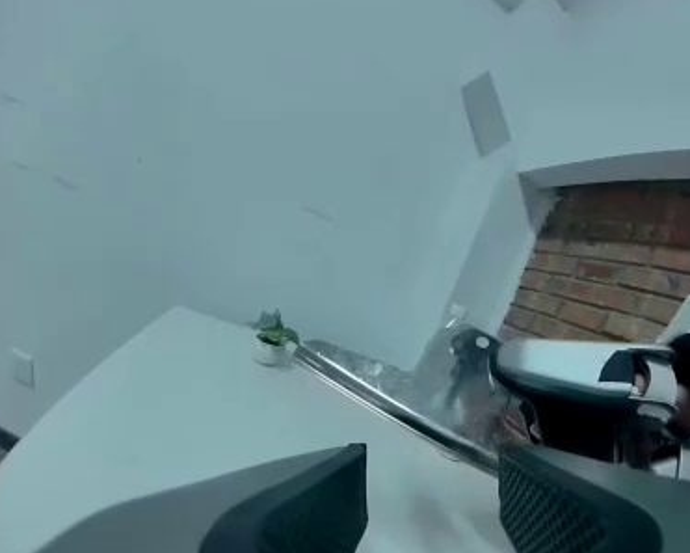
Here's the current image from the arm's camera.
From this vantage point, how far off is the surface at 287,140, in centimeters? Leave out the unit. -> 71.0
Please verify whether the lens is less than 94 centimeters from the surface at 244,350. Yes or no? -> Yes
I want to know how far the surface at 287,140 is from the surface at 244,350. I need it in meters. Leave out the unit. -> 0.507
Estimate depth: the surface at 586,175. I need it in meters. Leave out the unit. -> 0.506
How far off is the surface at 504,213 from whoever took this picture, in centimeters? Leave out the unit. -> 68.7
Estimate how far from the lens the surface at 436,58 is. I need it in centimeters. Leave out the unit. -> 74.3
